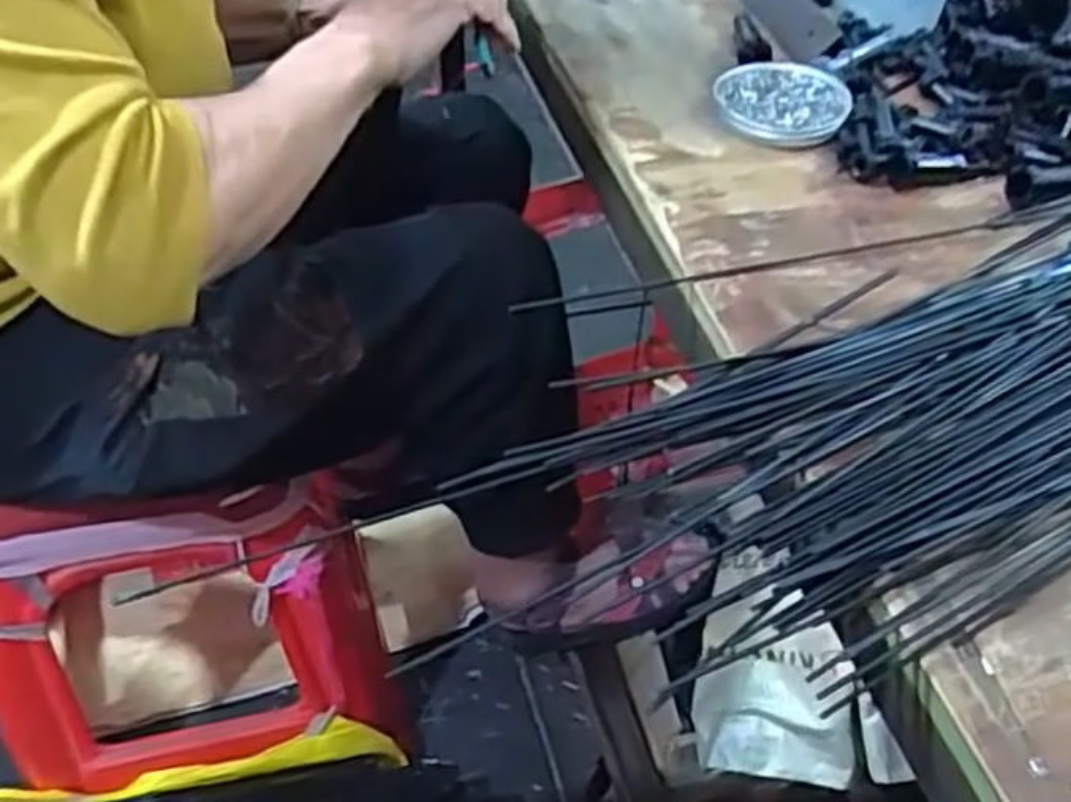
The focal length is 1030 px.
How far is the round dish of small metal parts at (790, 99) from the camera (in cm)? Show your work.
Edge pixels: (713, 105), (852, 105)
Real size ≈ 9.4 cm
Size in the image = 852 − 713 = 139 px
Depth = focal length × real size / size in the image = 1030 × 9.4 / 139 = 69.7 cm
